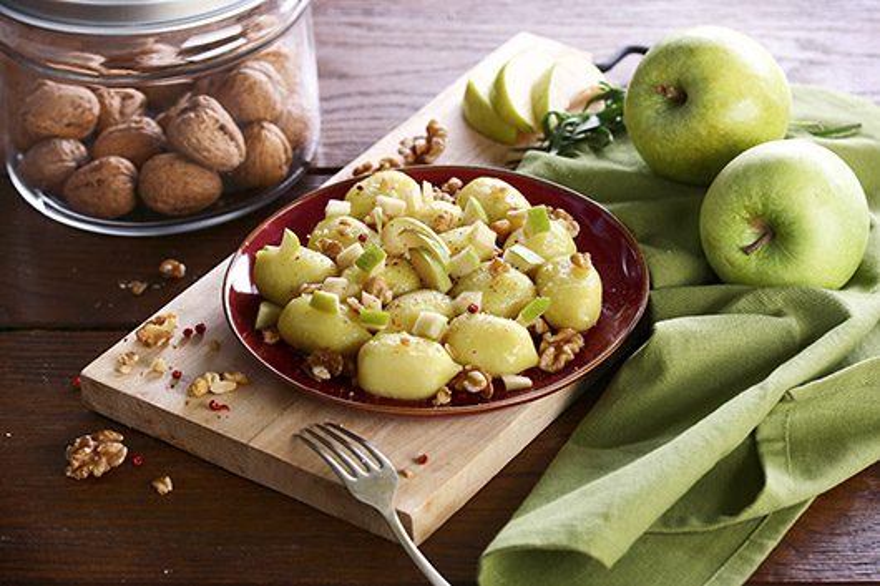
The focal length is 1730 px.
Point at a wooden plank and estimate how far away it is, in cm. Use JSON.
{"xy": [291, 412], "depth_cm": 76.1}
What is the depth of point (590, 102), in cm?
95.0
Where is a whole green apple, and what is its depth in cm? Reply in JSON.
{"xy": [786, 218], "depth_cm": 79.6}
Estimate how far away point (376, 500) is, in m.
0.71
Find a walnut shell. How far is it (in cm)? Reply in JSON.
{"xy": [178, 185], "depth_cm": 87.6}
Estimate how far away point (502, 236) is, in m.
0.83
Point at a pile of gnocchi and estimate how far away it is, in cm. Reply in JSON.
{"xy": [429, 289], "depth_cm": 79.5}
